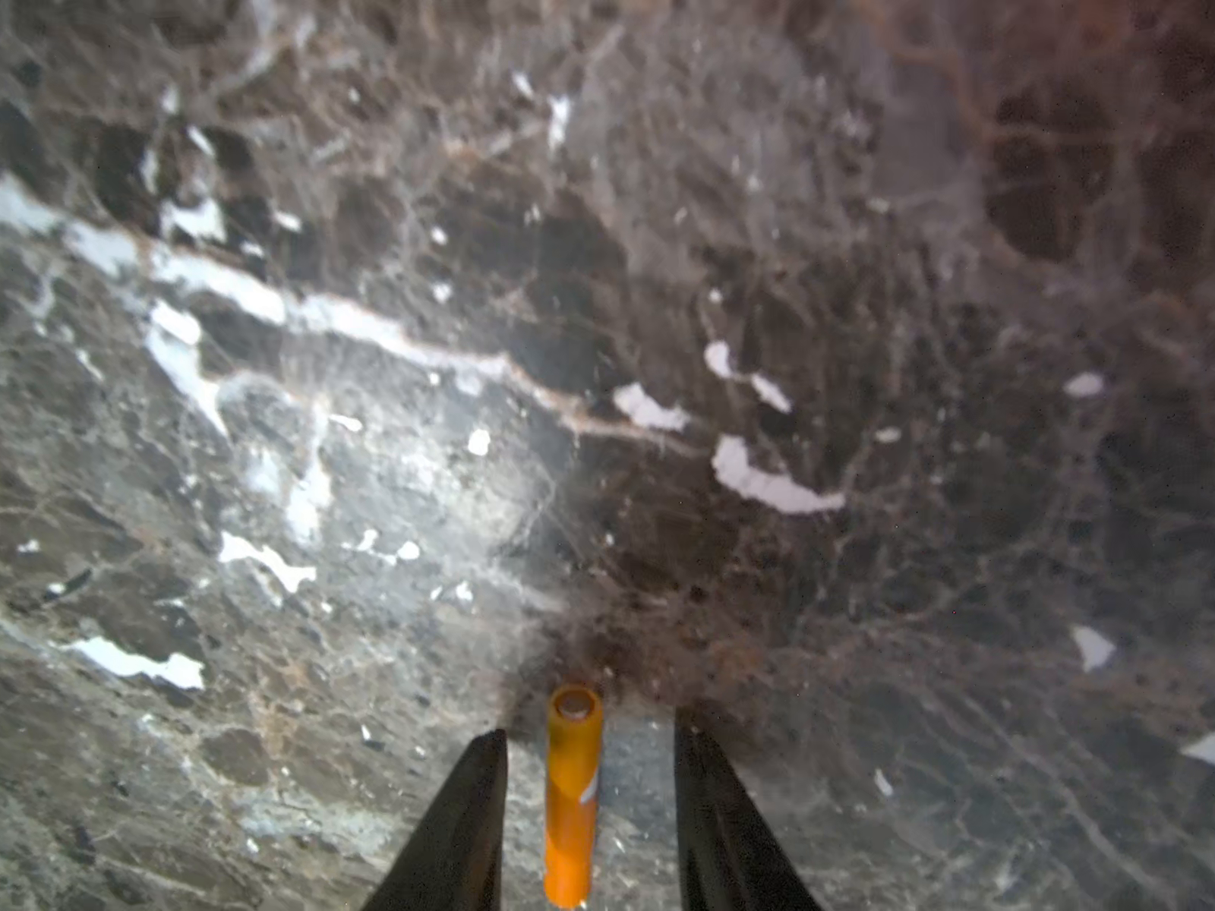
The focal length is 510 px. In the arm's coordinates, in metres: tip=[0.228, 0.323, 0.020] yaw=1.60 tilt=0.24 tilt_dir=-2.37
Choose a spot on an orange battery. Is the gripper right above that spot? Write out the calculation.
Orange battery: at (572, 795)
Where the gripper would land: (582, 764)
Offset right in the picture ≈ -0.002 m
Offset up in the picture ≈ -0.006 m
Picture right, in the arm's axes = (cos(yaw), sin(yaw)) = (cos(1.60), sin(1.60)) = (-0.029, 1.000)
Picture up, in the arm's axes = (-sin(yaw), cos(yaw)) = (-1.000, -0.029)
Move = offset right * picture right + offset up * picture up = -0.002 * (-0.029, 1.000) + (-0.006) * (-1.000, -0.029) = (0.006, -0.002) m
Goal = tip + move = (0.228, 0.323) + (0.006, -0.002) = (0.234, 0.321) m
Length of the move = sqrt(0.006^2 + (-0.002)^2) = 0.006 m
Lined up (within 0.02 m)? 0.006 < 0.02, so yes
